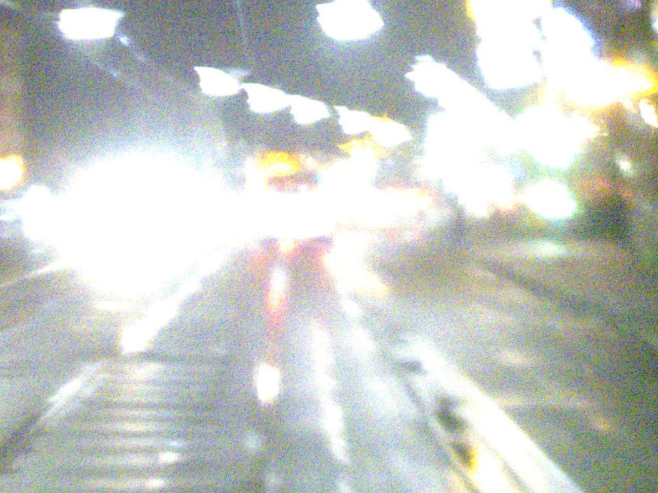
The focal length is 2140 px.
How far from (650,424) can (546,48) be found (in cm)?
5311

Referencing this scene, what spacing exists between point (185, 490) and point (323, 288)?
42.5m

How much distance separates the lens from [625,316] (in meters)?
26.2

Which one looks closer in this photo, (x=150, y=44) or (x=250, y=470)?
(x=250, y=470)

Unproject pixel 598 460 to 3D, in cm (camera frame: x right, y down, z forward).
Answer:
(160, 127, 1276)

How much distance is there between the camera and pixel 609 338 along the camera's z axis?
992 inches

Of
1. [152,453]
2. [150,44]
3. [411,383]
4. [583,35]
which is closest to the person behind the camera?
[152,453]

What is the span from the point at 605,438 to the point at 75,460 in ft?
12.1

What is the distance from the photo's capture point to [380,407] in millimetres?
15969

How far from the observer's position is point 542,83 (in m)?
67.5

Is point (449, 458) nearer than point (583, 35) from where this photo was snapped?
Yes

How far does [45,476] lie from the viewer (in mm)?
11783

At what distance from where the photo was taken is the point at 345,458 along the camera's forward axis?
1264 centimetres

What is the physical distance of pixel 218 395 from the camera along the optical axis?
16708 millimetres

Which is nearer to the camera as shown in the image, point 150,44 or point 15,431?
point 15,431

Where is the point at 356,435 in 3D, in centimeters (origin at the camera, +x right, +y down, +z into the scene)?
(18, 120, 1365)

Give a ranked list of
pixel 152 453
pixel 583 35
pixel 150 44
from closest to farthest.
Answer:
pixel 152 453 < pixel 150 44 < pixel 583 35

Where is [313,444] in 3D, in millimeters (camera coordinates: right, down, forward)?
(-97, 1232, 13467)

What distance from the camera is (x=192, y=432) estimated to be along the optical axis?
14388 mm

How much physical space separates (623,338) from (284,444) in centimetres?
1209

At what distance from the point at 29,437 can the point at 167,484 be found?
2487mm

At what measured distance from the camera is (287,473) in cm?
1206

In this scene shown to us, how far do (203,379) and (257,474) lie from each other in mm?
5951
